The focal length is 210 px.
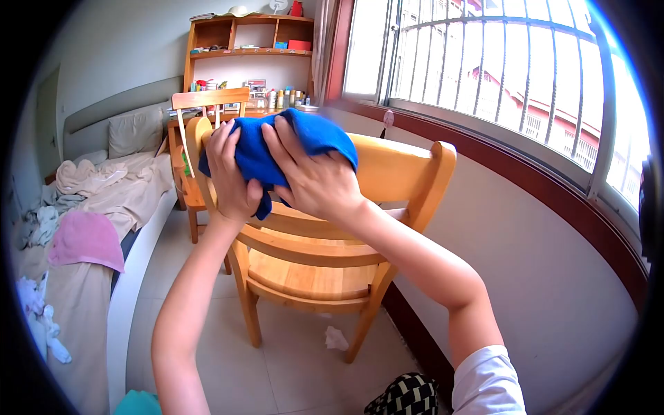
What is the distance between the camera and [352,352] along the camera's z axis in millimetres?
658

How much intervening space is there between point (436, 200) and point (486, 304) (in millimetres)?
184

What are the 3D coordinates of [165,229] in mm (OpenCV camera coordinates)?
(-1130, 139, 1112)

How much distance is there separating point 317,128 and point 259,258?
51.8cm

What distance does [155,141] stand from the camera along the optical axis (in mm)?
1303

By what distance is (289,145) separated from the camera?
0.739ft

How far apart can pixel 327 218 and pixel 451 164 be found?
0.187m

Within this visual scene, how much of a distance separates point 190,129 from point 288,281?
458mm

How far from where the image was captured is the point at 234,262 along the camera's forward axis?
512 millimetres

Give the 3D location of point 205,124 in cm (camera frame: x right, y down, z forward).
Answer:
(-20.8, -13.7, 28.5)

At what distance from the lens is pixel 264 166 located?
23.4 centimetres

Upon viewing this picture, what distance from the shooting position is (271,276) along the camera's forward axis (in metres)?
0.570

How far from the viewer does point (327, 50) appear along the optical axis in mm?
1409

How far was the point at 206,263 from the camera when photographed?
245 millimetres

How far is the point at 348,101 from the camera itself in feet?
4.683

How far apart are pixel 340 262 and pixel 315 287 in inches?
6.72

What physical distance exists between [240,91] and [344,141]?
50.62 inches

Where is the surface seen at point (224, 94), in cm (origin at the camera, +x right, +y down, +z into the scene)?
(-68.5, -71.8, 107.8)
